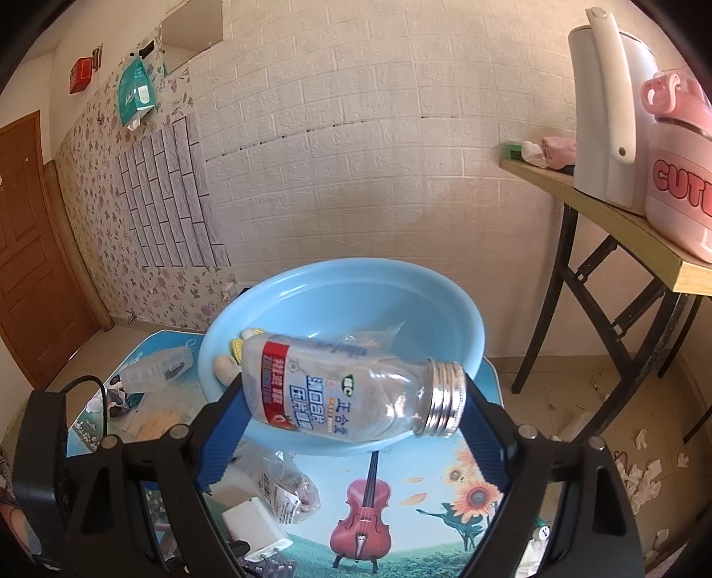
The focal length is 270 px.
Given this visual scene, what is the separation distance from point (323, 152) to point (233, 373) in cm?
63.8

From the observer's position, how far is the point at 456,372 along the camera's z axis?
3.52 inches

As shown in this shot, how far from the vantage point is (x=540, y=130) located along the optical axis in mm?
460

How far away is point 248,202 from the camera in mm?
778

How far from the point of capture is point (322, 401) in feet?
0.29

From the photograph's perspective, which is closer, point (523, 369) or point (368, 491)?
point (368, 491)

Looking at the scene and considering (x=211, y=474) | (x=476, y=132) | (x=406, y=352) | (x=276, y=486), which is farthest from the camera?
(x=476, y=132)

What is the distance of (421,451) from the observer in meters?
0.21

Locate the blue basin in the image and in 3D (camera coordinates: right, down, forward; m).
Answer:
(445, 307), at (0.092, 0.008, 0.261)

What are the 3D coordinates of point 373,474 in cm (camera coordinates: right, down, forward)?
(1.8, 14.9, 19.8)

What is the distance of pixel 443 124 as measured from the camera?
0.53 metres

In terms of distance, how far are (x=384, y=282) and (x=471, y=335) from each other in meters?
0.15

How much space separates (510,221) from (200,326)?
1.36 meters

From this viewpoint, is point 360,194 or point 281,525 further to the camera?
point 360,194

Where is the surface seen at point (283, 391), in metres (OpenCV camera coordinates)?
(-0.024, 0.032, 0.089)

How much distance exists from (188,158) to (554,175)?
1022mm

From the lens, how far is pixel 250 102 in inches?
23.21

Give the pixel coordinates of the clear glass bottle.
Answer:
(347, 394)

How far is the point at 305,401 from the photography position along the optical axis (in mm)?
88
